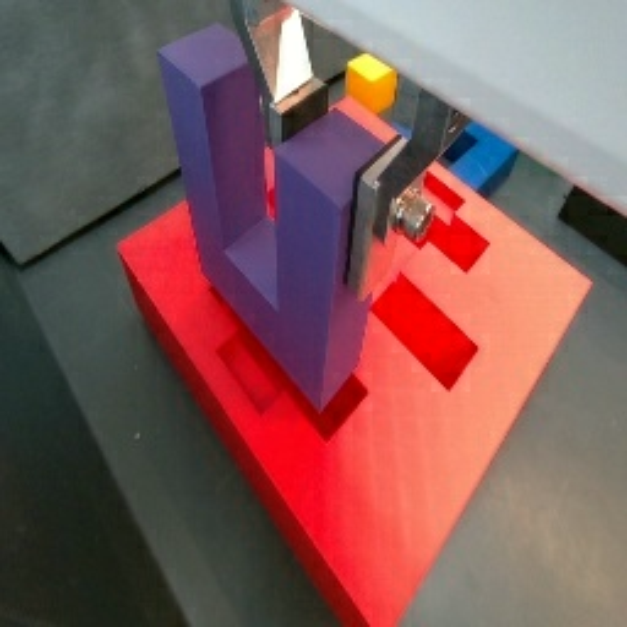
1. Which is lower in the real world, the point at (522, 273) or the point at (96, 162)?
the point at (96, 162)
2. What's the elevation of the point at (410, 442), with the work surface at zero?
2.1 inches
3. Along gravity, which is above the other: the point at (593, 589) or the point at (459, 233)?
the point at (459, 233)
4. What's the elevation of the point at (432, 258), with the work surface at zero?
2.1 inches
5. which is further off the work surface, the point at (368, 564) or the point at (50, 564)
the point at (50, 564)
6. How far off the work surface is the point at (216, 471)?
0.0 inches
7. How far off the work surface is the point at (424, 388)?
2.0 inches
